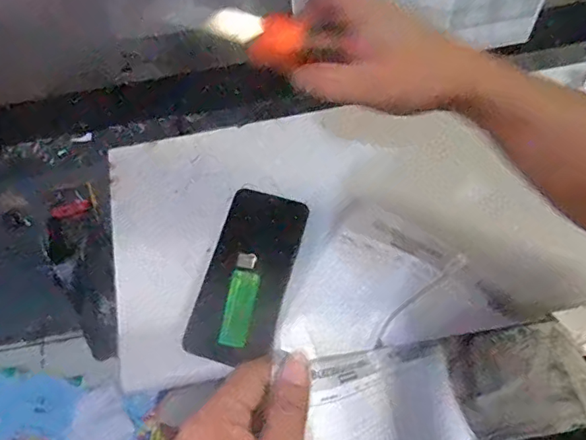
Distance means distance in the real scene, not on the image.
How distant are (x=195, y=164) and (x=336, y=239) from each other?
271 mm

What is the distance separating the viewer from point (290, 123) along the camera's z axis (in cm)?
51.3

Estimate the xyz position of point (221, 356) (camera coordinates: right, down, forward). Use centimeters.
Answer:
(-6.2, 11.8, 42.7)

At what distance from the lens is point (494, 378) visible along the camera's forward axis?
1.631ft

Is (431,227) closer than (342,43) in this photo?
No

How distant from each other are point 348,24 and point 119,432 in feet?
3.320

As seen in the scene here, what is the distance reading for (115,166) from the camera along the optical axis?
514mm

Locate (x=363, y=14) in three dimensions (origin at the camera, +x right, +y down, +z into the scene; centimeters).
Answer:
(4.3, -12.6, 30.2)

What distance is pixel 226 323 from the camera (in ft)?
1.414

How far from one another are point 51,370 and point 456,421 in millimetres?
875

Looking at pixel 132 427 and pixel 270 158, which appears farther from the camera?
pixel 132 427

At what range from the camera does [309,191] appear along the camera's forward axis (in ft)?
1.596

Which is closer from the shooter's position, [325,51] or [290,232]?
[325,51]

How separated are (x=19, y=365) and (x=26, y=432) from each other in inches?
5.45

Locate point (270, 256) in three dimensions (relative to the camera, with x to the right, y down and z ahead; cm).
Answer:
(-2.1, 3.4, 46.6)

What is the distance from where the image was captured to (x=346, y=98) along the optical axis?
32.6 centimetres

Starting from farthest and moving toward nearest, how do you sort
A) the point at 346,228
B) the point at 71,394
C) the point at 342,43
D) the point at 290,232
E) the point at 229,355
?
the point at 71,394 > the point at 290,232 > the point at 229,355 > the point at 342,43 > the point at 346,228

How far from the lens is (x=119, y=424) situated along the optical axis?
1038 mm

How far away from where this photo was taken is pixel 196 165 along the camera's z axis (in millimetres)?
505

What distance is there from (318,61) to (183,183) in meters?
0.231

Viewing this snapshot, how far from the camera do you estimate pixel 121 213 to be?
49.6 centimetres

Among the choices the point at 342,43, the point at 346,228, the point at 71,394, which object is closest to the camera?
the point at 346,228

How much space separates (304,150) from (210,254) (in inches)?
5.51
